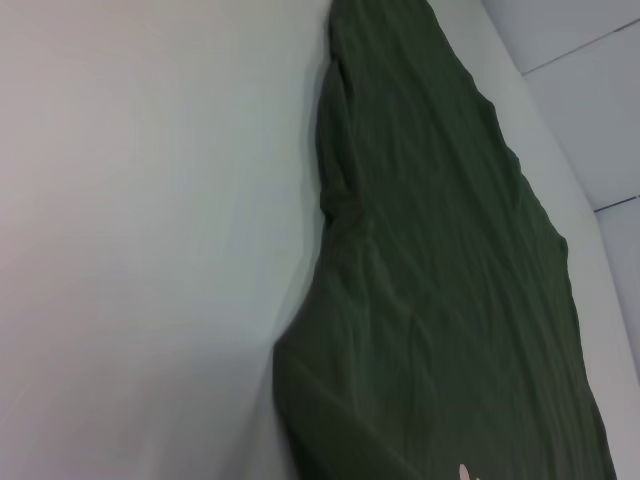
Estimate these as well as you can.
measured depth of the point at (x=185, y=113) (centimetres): 24
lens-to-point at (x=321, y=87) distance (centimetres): 36
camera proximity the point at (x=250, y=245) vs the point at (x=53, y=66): point at (x=53, y=66)
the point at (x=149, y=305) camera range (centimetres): 19
